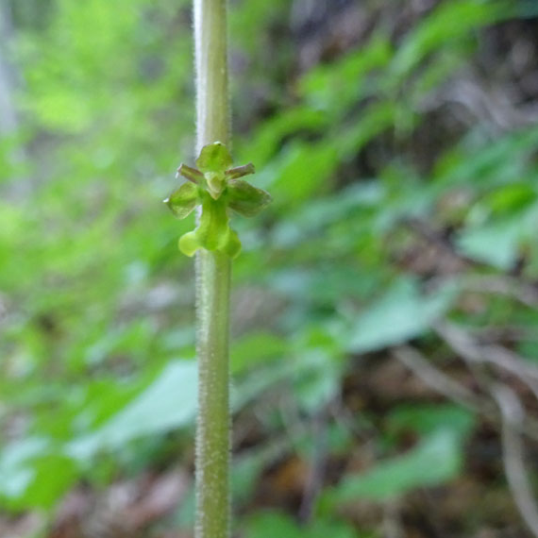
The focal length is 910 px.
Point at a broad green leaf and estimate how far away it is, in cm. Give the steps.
Pixel: (405, 471)
Endpoints: (324, 503), (462, 448)
Span in the image = √((462 - 324)² + (503 - 448)²) = 149 px
Actual span ≈ 7.0 cm
Distance = focal length × actual span / span in the image = 910 × 7.0 / 149 = 42.8 cm
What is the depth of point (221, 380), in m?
0.158
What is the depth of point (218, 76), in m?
0.156
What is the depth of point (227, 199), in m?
0.162
